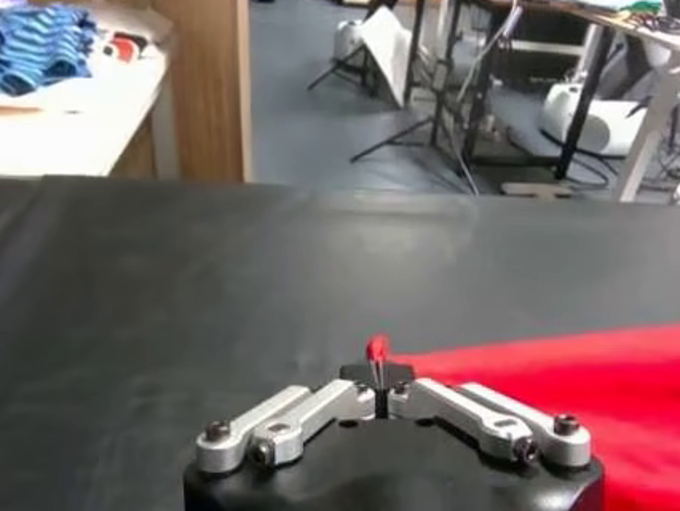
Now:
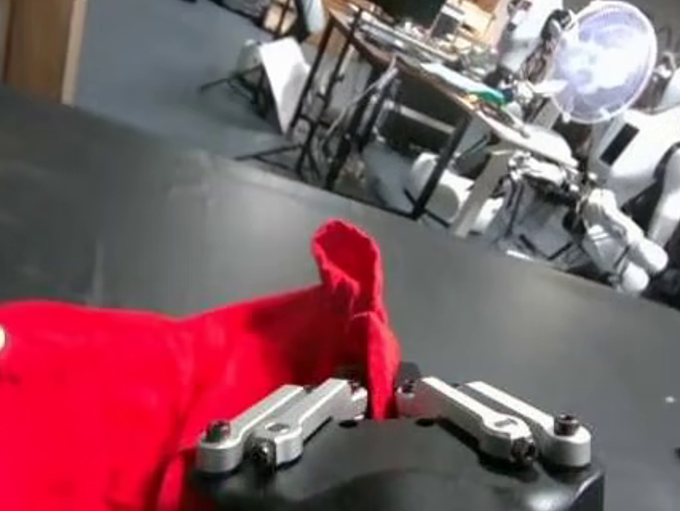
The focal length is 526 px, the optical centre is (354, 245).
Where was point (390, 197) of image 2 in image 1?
[527, 143]
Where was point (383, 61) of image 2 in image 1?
[502, 3]
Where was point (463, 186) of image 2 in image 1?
[614, 111]
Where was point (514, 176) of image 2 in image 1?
out of view
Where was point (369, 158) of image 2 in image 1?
[494, 108]
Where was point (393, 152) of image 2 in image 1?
[515, 92]
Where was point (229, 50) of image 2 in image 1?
[321, 39]
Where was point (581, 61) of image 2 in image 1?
out of view
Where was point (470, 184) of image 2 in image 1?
[624, 108]
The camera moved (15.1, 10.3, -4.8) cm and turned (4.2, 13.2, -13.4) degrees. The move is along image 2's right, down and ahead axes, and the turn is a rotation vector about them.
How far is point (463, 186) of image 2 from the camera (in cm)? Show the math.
Match in image 1: (614, 111)
Lens distortion: small
With the camera's turn undone = (614, 111) rotated by (-4.2, -13.2, 13.4) degrees = (492, 205)
Shift in x = 492 - 463 = 29 px
Pixels from centre = 492 - 354 = 138 px
Depth = (focal length · move right - pixels from centre · move ahead) / shift = (526 · 15.1 - 138 · (-4.8)) / 29 = (7942.6 - (-662.4)) / 29 = 8605 / 29 = 296.7 cm
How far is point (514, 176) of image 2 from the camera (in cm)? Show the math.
Match in image 1: out of view, so can't triangulate
Estimated depth ≈ 221.5 cm
